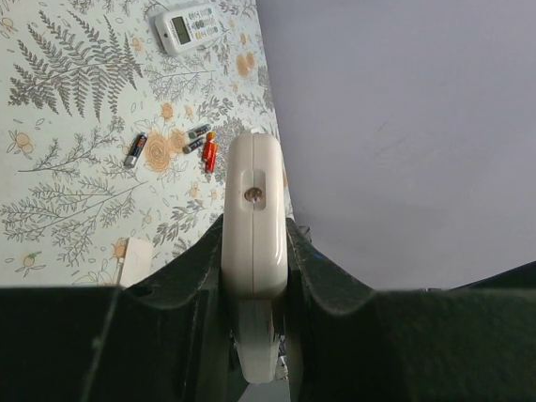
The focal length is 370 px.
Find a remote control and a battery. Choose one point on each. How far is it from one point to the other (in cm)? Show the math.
Remote control: pixel (186, 28), depth ≈ 45.6 cm
Battery: pixel (140, 141), depth ≈ 38.5 cm
Gap across the image ≈ 15.2 cm
Depth gap = 45.6 - 38.5 = 7.1 cm
Total distance = √(gap across the image² + depth gap²) = √(15.2² + 7.1²) = 16.8 cm
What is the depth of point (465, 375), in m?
0.03
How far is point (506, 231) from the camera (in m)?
0.67
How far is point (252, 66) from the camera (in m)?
0.67
